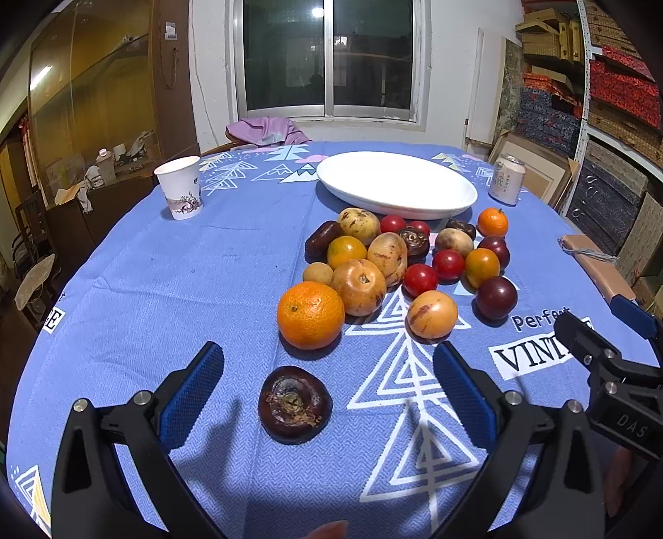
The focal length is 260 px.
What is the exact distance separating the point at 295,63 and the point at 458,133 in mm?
1094

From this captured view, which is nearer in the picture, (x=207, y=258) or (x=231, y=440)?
(x=231, y=440)

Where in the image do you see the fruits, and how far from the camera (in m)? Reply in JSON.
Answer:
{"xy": [398, 265], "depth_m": 0.214}

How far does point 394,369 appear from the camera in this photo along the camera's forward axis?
16.2 cm

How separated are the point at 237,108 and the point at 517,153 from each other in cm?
169.3

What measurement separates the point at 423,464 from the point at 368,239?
207 millimetres

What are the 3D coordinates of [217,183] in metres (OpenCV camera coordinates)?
(-0.215, -0.175, 0.444)

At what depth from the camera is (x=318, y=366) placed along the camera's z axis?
0.547 ft

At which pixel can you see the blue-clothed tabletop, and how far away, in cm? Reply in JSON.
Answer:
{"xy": [166, 290], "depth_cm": 21.7}

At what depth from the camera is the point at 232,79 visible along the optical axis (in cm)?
109.7

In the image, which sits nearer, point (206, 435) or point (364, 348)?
point (206, 435)

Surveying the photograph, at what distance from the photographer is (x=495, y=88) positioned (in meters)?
1.010

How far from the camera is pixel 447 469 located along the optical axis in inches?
3.99

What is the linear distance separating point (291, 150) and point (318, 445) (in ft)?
2.013

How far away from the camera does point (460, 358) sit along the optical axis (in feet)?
0.290

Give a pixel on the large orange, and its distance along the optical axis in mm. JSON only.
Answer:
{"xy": [311, 315], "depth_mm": 156}

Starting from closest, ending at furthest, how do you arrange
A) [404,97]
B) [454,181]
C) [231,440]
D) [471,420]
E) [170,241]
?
[471,420] → [231,440] → [170,241] → [454,181] → [404,97]

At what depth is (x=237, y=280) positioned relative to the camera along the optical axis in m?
0.233

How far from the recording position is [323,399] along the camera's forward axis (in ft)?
0.430

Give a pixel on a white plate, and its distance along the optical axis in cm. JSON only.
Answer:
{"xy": [396, 183], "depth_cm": 41.1}

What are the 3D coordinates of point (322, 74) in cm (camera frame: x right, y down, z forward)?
(-2.9, -117.9, 117.6)
